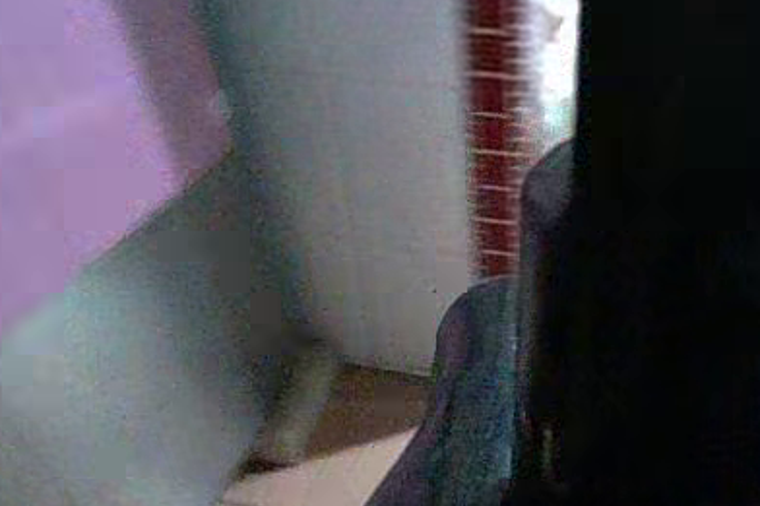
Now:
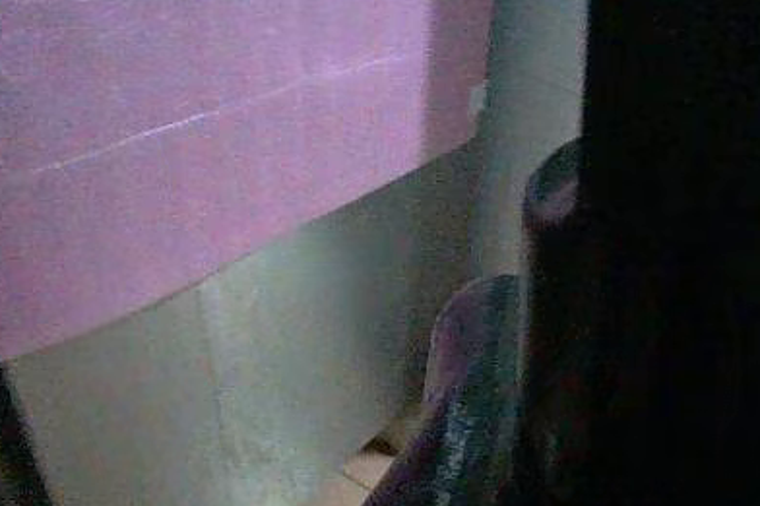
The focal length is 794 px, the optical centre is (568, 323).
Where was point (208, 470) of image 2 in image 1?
out of view
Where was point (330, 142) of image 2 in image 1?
[66, 191]
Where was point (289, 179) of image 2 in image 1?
[35, 239]
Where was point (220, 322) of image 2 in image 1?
[21, 398]
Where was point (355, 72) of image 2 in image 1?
[65, 117]
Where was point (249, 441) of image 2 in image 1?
[106, 500]
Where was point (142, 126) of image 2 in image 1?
out of view
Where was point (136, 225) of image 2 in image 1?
out of view
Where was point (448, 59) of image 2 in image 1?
[167, 76]
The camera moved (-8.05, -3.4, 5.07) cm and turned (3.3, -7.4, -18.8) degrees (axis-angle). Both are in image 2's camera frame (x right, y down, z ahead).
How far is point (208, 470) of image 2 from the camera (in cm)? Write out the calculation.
In image 1: out of view, so can't triangulate
Depth by eye ≈ 73.2 cm
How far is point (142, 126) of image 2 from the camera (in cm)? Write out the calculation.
In image 1: out of view, so can't triangulate
Depth by eye ≈ 48.2 cm
